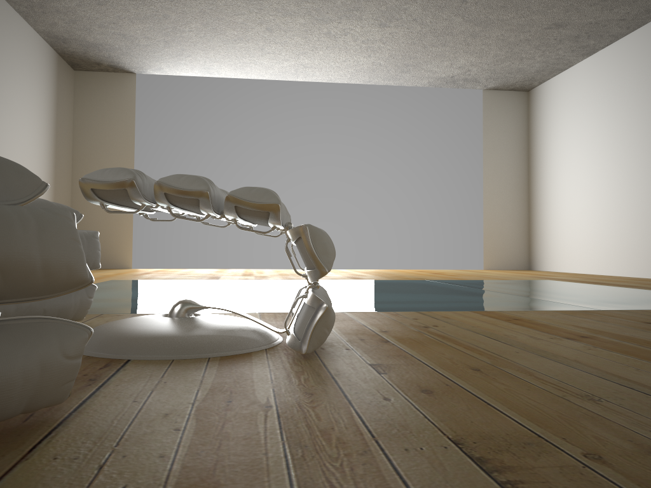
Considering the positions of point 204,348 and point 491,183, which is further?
point 491,183

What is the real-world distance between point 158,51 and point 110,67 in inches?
37.3

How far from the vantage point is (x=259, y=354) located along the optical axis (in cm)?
130

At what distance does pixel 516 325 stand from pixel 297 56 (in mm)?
5178

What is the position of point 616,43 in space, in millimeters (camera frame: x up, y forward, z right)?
(1915, 5876, 3039)

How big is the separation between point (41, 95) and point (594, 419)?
632cm

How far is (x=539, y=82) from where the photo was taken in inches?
288

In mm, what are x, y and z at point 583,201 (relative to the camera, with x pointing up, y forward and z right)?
(290, 6435, 2944)

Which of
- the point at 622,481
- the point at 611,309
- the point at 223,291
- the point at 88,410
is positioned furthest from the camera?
the point at 223,291

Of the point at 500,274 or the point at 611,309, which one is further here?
the point at 500,274

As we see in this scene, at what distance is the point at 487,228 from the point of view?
24.9 ft

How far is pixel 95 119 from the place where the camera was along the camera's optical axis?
6985 millimetres

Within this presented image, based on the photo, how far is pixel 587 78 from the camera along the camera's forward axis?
6.38m

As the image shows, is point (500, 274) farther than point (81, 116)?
No

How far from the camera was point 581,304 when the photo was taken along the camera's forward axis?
2.63 m

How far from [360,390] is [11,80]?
5.36m

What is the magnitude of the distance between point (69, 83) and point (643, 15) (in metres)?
6.24

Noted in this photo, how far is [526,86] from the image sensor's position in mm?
7521

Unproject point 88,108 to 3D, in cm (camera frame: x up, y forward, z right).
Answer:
(147, 698, -293)

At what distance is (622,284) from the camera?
424 centimetres

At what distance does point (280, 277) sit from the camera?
4.94 m

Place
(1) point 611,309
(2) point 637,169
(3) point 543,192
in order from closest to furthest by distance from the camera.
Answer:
(1) point 611,309, (2) point 637,169, (3) point 543,192

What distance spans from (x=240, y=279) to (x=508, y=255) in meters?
4.33
